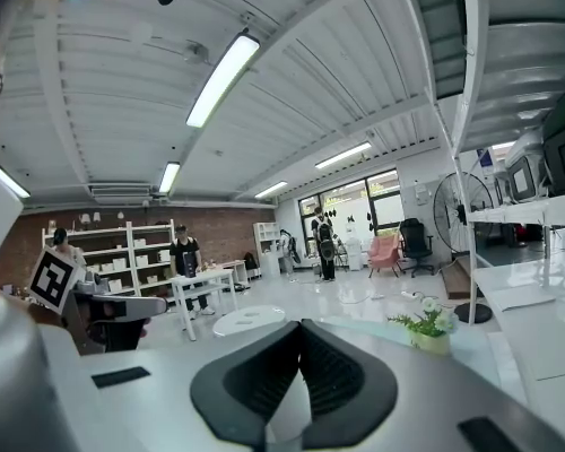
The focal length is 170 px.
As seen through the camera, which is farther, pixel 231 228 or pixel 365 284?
pixel 231 228

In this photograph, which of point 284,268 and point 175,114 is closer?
point 175,114

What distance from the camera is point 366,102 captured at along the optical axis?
204.9 centimetres

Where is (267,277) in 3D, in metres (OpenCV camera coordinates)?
(-0.480, 1.554, 5.048)

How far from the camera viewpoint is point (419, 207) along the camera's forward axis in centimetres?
294.7

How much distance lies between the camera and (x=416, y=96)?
173.5 centimetres

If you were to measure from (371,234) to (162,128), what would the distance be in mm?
4731

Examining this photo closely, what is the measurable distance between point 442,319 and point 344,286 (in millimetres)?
3080

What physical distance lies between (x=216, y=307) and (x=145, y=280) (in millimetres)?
1922

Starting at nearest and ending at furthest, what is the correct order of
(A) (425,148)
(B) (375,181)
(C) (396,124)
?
(C) (396,124), (A) (425,148), (B) (375,181)

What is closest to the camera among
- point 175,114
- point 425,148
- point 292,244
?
point 175,114

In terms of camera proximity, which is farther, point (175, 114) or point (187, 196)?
point (187, 196)

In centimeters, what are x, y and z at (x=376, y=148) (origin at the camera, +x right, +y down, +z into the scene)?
(214.0, -183.7, 343.8)

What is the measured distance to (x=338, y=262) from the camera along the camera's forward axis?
4433 millimetres

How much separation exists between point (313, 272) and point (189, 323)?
341.6 centimetres

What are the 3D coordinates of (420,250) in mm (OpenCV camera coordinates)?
(2769, 462, 2761)

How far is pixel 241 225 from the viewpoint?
5156 millimetres

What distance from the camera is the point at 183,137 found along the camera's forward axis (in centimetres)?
235.7

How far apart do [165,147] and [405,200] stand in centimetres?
472.0

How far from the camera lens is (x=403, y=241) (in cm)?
301.3

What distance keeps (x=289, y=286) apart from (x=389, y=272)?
2261 mm

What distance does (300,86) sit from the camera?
179.0 cm

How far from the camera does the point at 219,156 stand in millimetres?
3195
